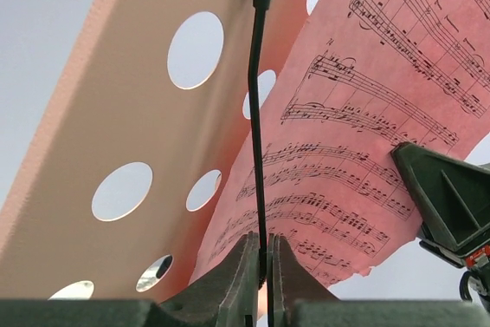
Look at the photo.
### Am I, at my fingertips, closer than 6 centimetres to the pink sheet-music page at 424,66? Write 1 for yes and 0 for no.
0

